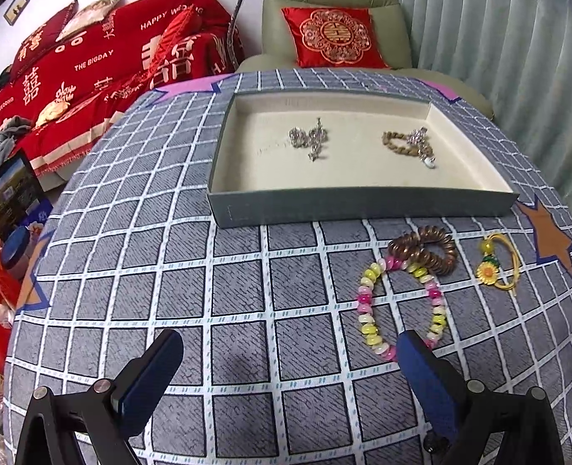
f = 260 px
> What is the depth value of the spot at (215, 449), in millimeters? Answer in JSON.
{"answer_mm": 95}
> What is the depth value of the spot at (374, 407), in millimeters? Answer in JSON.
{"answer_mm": 109}
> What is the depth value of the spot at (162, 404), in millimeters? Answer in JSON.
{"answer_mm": 110}
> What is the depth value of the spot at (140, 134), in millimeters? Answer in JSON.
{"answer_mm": 318}
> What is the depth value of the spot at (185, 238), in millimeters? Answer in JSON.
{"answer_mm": 188}
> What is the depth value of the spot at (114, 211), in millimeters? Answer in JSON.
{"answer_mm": 212}
